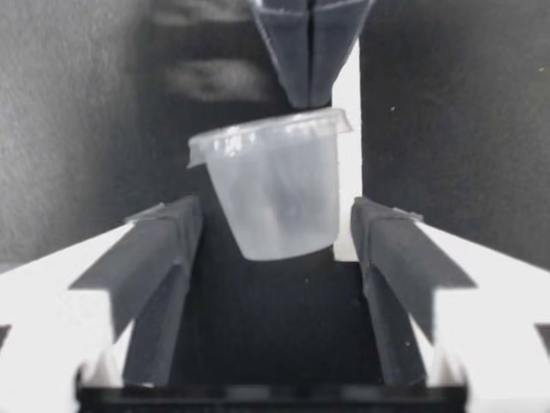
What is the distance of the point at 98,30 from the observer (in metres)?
0.181

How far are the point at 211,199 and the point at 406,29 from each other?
0.082 m

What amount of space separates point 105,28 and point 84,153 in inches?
1.70

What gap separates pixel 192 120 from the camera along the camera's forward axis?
17.3 centimetres

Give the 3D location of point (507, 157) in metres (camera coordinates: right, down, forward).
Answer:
(0.071, -0.017, 0.165)

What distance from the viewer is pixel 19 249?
0.548 feet

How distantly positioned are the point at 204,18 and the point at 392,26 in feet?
0.200

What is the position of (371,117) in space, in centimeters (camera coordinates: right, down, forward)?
(3.1, -3.0, 16.9)

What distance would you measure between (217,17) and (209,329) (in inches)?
3.93

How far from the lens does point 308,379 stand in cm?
15.5

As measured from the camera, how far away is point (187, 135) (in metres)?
0.172

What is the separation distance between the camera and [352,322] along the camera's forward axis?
0.516 feet

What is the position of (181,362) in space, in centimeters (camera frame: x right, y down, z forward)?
(-2.6, 4.3, 15.8)

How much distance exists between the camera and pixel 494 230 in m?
0.161

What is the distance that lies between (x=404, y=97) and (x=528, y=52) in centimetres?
4.2

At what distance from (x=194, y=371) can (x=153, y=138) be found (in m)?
0.072

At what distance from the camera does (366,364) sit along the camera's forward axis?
15.5 centimetres

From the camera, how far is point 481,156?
0.165 metres
